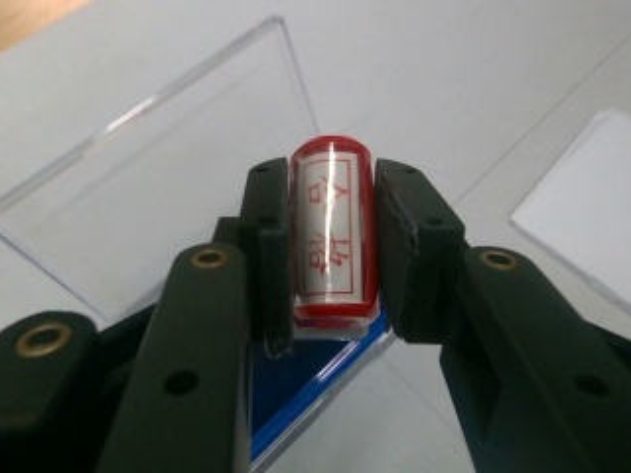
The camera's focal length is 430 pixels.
[request] Tell me the distance from the camera to the red-faced stamp at pixel (332, 231).
[reply] 10 cm
[request] Measure the red-faced stamp at pixel (332, 231) to the spot at pixel (213, 306), straight line.
[reply] 4 cm
[request] What depth does the camera see the spot at pixel (133, 282) at?
[reply] 23 cm
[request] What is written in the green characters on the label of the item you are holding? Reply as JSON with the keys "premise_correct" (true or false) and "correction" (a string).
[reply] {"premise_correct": false, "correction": "The characters on the label are red, not green."}
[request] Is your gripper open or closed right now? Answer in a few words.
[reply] Closed around an object.
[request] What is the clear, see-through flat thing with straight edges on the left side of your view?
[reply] It looks like the transparent plastic lid of a case.
